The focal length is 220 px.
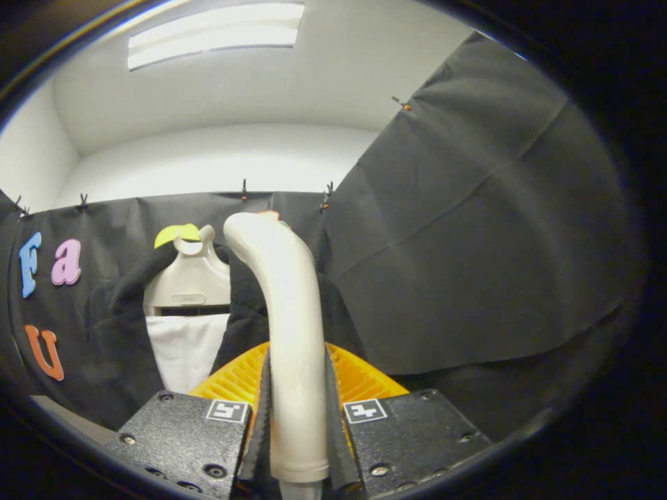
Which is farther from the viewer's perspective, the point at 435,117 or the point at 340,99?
the point at 340,99

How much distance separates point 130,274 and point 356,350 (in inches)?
12.41

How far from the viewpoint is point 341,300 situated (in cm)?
29.9

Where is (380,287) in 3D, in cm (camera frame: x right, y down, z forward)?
(13.3, 11.8, 61.1)

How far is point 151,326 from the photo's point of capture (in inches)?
7.38

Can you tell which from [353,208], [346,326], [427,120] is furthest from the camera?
[353,208]

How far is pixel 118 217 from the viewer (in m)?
0.57

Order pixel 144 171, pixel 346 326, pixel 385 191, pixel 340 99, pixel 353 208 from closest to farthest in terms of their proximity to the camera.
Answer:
pixel 346 326 → pixel 385 191 → pixel 353 208 → pixel 144 171 → pixel 340 99

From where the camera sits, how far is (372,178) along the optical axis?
2.206ft

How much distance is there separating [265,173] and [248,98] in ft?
2.51

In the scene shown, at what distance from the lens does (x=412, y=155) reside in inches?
20.07

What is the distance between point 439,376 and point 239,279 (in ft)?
1.61

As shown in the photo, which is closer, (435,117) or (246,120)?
(435,117)

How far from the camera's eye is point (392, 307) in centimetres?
55.7

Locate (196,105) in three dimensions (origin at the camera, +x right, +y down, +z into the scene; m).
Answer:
(-0.892, -1.185, 0.996)

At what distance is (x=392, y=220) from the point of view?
59.6 cm

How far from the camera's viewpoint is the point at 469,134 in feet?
1.15

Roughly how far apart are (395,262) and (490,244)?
269 mm

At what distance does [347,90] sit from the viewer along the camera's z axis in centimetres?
118.8

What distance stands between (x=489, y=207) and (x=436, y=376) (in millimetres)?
431

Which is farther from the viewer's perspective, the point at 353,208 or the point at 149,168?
the point at 149,168

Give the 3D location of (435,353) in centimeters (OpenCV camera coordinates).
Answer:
(24.0, 25.9, 41.2)

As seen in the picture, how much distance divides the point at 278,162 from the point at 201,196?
1.764 ft
